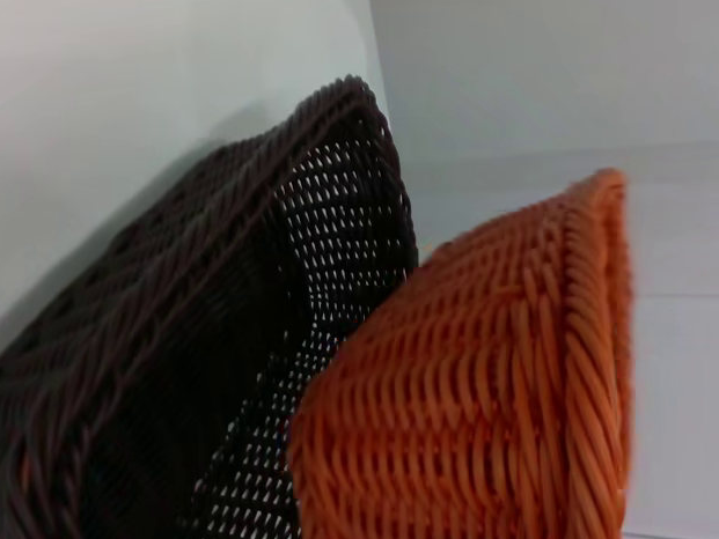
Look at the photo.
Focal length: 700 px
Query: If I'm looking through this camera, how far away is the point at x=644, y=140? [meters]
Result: 1.054 m
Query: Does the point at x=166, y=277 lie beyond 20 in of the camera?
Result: no
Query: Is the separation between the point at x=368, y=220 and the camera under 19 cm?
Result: no
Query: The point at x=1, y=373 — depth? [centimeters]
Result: 25.0 cm
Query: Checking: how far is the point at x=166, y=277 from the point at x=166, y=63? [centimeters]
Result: 17.6 cm
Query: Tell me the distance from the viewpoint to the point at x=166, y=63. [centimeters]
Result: 36.2 cm
